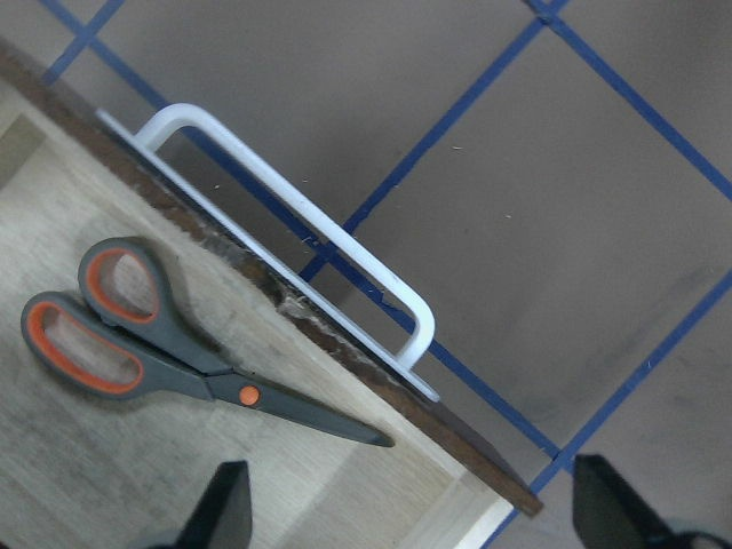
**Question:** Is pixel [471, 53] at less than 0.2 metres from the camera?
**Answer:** no

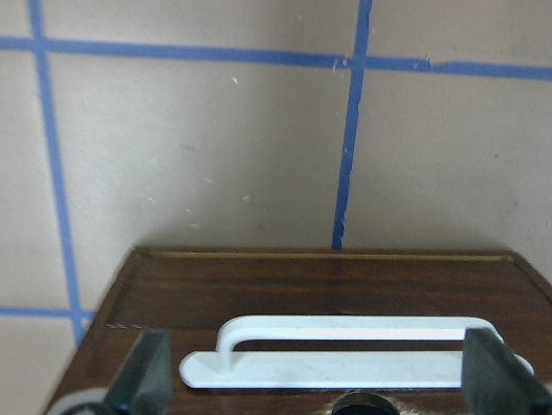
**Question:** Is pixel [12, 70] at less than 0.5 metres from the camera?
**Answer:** yes

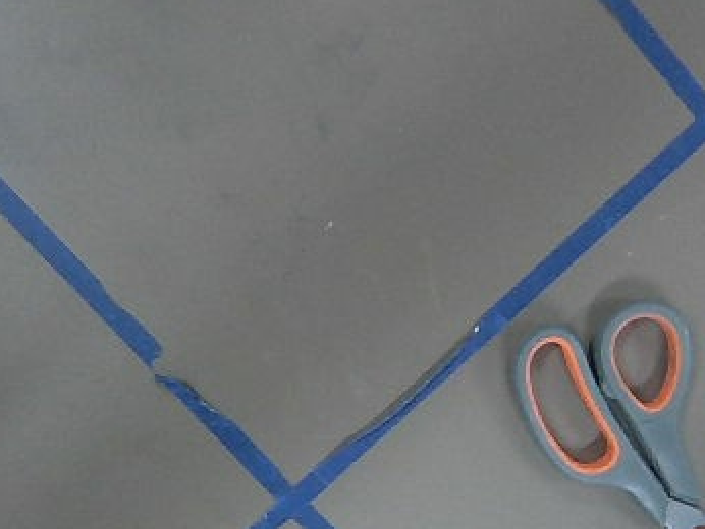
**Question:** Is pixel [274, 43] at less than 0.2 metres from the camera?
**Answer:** no

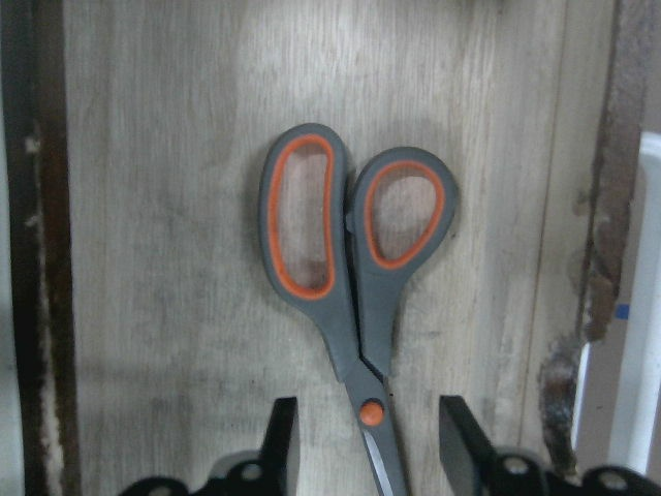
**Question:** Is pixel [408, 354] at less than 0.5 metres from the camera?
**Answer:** yes

